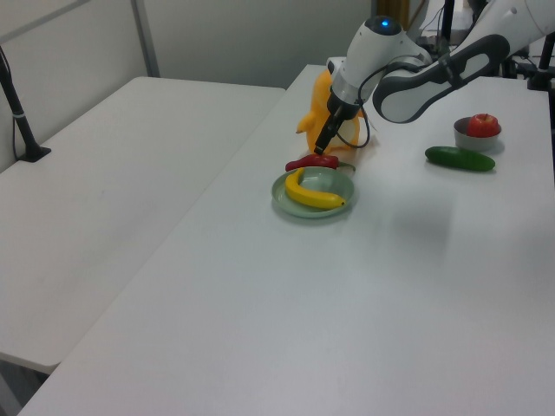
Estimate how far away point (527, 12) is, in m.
0.875
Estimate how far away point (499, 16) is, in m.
0.896
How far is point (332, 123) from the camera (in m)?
1.196
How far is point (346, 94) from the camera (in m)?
1.122
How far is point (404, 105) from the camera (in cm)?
99.7
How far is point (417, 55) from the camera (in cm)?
104.6
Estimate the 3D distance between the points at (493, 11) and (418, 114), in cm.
21.8
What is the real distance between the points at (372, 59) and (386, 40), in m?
0.047
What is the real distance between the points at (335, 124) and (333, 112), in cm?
3.0
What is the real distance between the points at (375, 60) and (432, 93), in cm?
13.8
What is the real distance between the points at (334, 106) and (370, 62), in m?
0.150
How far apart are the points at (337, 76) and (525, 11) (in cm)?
38.0
